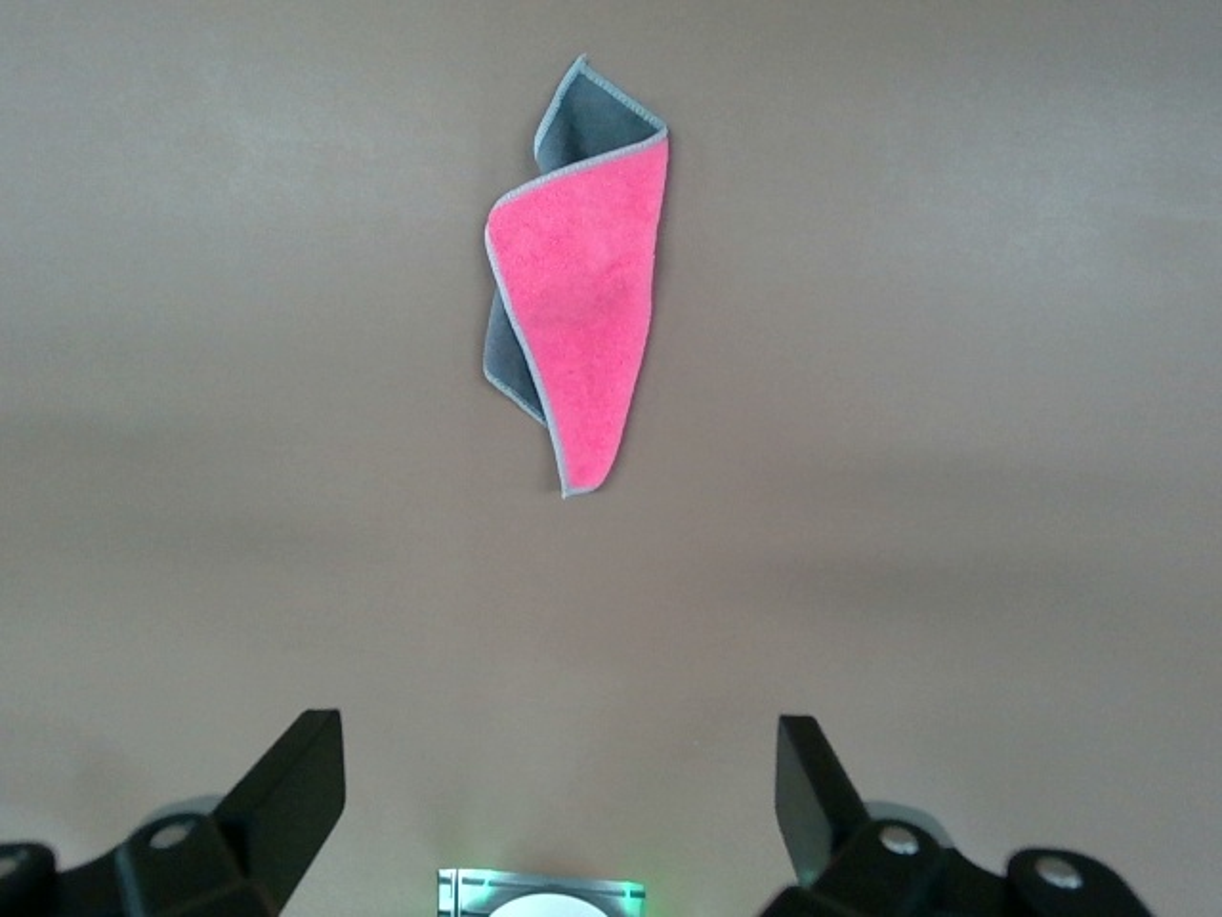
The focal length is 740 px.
(1) Before I go further, how long is the towel?
(1) 0.888 m
(2) 1.612 m
(3) 0.269 m
(4) 0.489 m
Solution: 3
(2) How wide is the towel, so I know how far to open the claw?
(1) 0.119 m
(2) 0.084 m
Solution: 1
(3) what is distance of the towel to the camera
(1) 2.360 m
(2) 1.119 m
(3) 0.530 m
Solution: 3
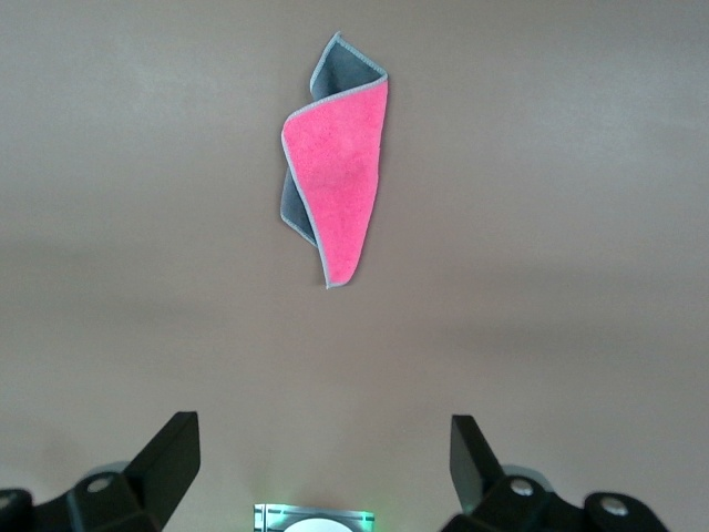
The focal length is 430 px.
(4) what is distance of the towel to the camera
(1) 1.011 m
(2) 1.920 m
(3) 0.533 m
Solution: 3
